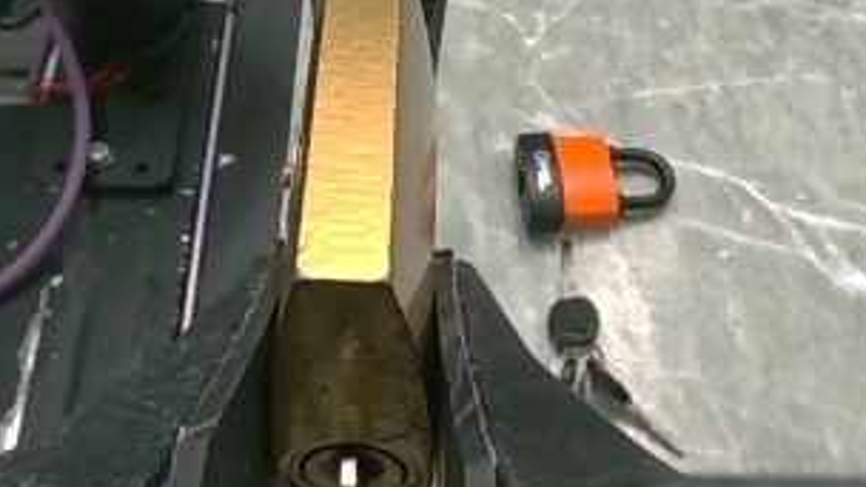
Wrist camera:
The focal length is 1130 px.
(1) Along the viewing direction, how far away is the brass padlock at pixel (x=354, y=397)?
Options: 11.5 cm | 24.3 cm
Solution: 11.5 cm
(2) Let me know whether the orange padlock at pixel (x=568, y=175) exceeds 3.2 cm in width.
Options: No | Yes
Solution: Yes
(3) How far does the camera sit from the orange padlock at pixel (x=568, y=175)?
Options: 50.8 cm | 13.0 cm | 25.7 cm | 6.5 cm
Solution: 50.8 cm
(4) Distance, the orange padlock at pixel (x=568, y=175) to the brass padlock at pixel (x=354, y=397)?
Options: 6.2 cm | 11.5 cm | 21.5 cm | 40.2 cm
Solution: 40.2 cm
